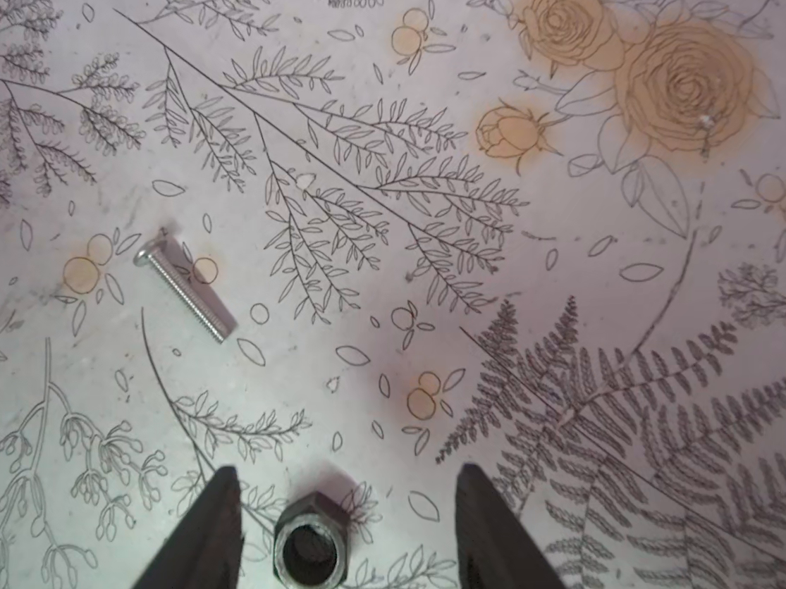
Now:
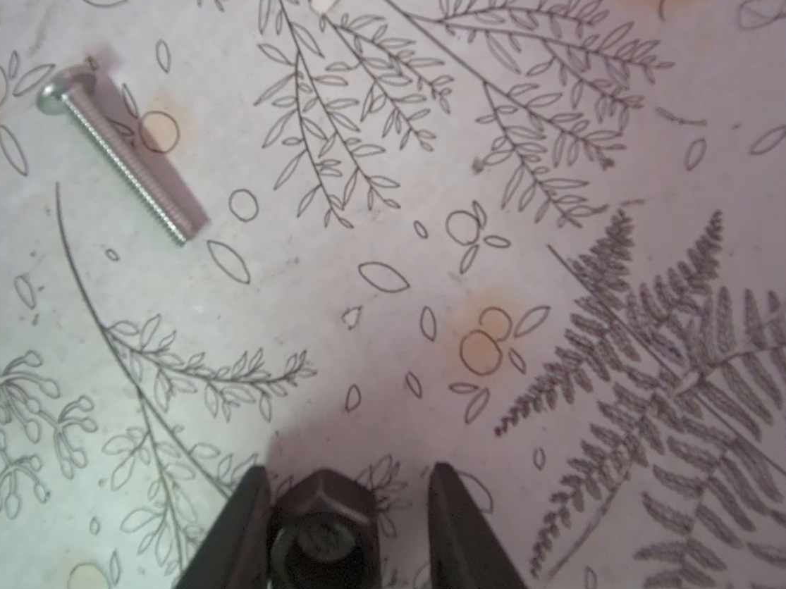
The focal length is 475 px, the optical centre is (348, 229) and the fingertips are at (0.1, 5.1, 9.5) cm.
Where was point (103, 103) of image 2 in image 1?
[171, 255]
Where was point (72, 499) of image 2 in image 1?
[151, 525]
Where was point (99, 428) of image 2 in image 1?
[168, 472]
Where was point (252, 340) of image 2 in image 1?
[268, 404]
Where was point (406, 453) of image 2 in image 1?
[376, 479]
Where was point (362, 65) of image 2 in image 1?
[331, 219]
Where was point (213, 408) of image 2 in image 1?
[243, 454]
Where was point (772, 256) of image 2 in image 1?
[613, 324]
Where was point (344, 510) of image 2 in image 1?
[326, 519]
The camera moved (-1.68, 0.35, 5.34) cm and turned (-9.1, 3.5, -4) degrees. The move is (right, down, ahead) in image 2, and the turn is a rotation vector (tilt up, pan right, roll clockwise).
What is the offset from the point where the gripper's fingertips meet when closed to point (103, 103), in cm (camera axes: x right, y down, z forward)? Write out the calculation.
Match in image 1: (171, 255)
Lens distortion: small, but non-square pixels can throw off triangulation
Depth by eye ≈ 9.9 cm
Right of the camera ≈ -5.1 cm
Down from the camera ≈ -2.4 cm
From the fingertips = (right, down, depth) - fingertips = (-5.1, -2.4, 9.9) - (0.1, 5.1, 9.5) = (-5.2, -7.5, 0.4) cm
Would the fingertips close on that exact spot? no
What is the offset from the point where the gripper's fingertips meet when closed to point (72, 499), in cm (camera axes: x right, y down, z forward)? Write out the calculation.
Match in image 1: (151, 525)
Lens distortion: small, but non-square pixels can throw off triangulation
Depth by eye ≈ 10.0 cm
Right of the camera ≈ -5.8 cm
Down from the camera ≈ 5.3 cm
From the fingertips = (right, down, depth) - fingertips = (-5.8, 5.3, 10.0) - (0.1, 5.1, 9.5) = (-5.9, 0.2, 0.5) cm
Would the fingertips close on that exact spot? no
